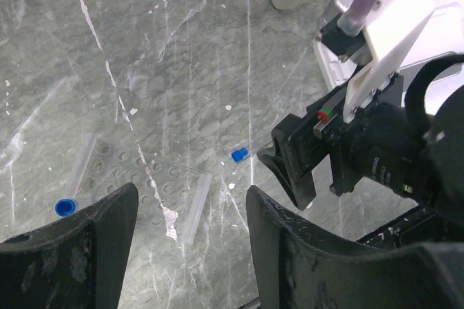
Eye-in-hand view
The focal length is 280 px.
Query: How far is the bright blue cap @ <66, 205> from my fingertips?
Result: 119 millimeters.
